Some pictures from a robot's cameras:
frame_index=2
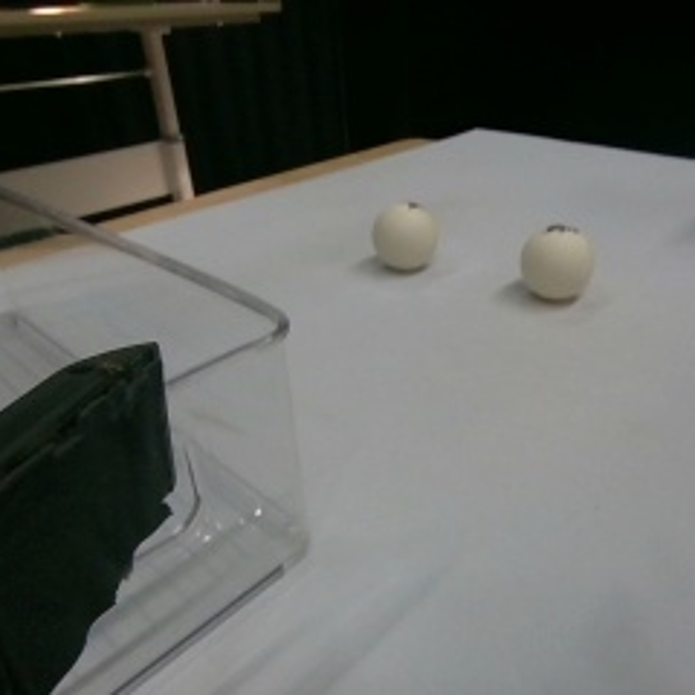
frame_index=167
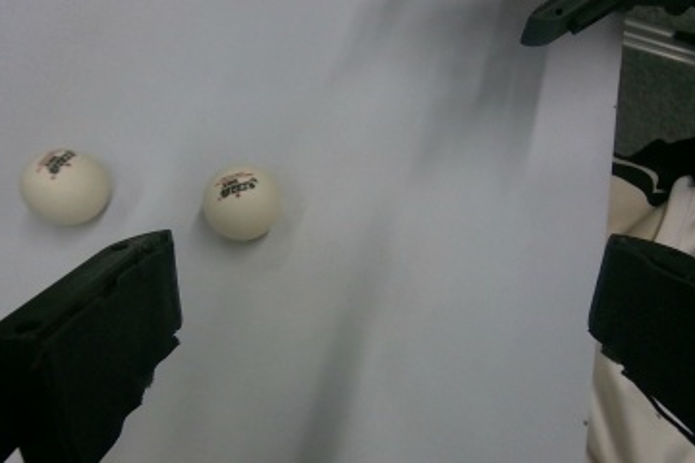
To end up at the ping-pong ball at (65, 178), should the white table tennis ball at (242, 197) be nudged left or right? left
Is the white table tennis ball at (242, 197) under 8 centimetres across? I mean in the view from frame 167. Yes.
